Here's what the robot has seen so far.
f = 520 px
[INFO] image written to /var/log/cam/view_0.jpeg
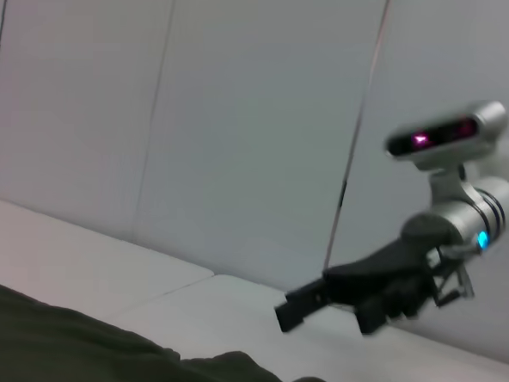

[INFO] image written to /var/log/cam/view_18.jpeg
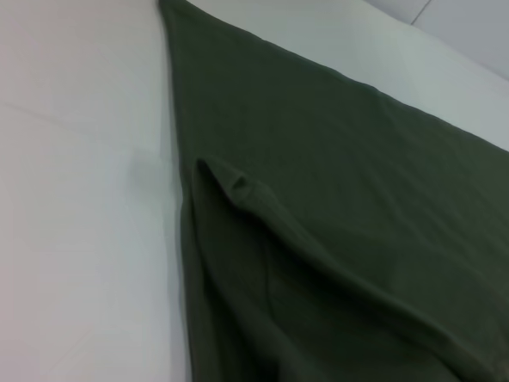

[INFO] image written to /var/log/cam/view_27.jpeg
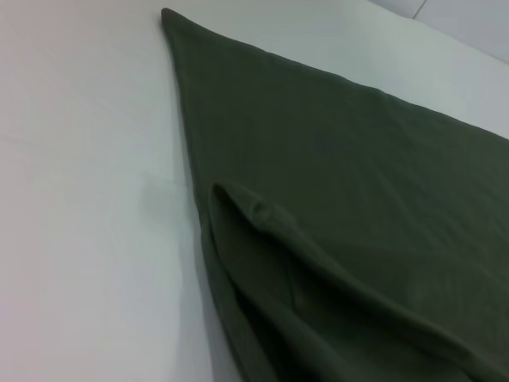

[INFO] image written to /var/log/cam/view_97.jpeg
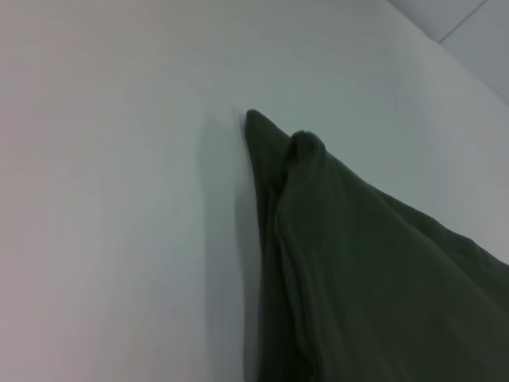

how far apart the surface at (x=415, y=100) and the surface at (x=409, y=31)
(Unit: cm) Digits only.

26.6

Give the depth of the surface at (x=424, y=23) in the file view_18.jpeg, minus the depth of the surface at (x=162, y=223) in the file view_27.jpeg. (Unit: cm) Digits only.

59.6

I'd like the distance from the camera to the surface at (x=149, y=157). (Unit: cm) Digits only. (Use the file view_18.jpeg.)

29.2

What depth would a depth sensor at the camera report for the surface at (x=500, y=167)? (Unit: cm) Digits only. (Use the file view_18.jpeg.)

58.5

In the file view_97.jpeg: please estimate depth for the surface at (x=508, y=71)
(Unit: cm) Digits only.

96.1

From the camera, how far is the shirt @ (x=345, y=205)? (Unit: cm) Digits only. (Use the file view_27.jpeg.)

36.7

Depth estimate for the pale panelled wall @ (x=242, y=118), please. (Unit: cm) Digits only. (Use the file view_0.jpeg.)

83.2

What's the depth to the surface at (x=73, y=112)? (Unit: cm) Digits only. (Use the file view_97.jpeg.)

23.7

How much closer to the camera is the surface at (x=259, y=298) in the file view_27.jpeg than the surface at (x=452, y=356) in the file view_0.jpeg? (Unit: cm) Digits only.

42.4

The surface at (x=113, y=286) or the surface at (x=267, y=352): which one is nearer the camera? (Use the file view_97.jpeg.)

surface at (x=113, y=286)

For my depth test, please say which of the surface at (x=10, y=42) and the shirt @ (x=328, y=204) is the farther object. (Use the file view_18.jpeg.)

shirt @ (x=328, y=204)

